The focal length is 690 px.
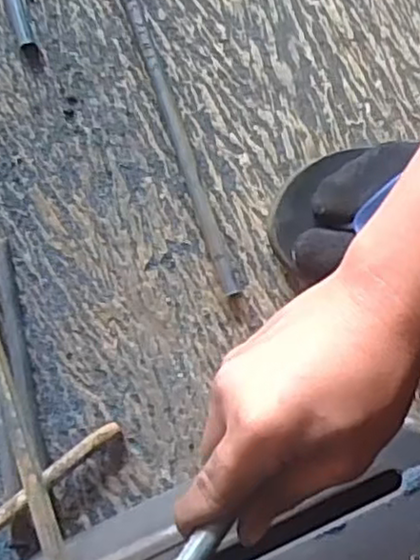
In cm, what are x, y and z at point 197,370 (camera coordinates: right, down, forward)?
(-0.8, 6.3, 49.7)

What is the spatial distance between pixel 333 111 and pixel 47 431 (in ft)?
1.02

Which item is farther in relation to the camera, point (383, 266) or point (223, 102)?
point (223, 102)

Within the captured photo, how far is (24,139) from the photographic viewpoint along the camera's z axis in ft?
1.69

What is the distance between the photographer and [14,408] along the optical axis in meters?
0.43

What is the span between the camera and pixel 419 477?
418 millimetres

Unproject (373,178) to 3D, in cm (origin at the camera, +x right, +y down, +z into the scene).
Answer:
(11.3, -7.0, 46.2)

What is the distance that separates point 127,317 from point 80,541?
0.15 metres

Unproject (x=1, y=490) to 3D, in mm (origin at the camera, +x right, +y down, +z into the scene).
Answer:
(-142, 141, 496)

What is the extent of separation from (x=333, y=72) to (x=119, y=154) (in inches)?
6.95

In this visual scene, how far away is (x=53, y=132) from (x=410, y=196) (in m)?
0.31

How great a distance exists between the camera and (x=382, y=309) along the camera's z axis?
28.3cm

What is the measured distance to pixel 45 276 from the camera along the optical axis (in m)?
0.51

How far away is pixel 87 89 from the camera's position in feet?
1.70

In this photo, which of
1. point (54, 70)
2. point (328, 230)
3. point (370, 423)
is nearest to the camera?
point (370, 423)

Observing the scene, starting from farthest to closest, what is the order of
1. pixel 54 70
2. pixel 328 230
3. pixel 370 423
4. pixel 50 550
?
pixel 54 70
pixel 328 230
pixel 50 550
pixel 370 423

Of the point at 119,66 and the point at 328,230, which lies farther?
the point at 119,66

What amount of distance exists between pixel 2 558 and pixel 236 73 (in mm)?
380

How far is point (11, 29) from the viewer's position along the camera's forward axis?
0.52 m

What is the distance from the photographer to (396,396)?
0.28 m

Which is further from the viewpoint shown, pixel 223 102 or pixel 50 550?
pixel 223 102

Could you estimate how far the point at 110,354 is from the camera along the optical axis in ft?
1.64

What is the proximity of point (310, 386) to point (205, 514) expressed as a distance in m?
0.07
